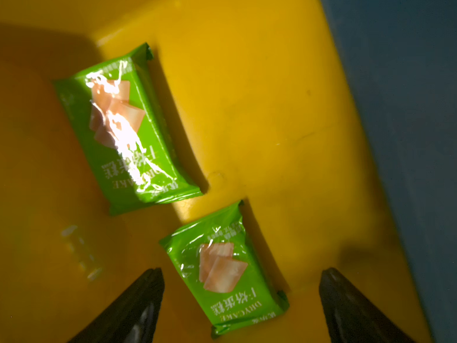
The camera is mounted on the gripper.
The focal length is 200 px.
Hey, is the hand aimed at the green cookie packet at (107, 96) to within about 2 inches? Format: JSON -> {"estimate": false}
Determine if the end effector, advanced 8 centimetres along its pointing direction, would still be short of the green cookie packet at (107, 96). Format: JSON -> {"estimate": false}
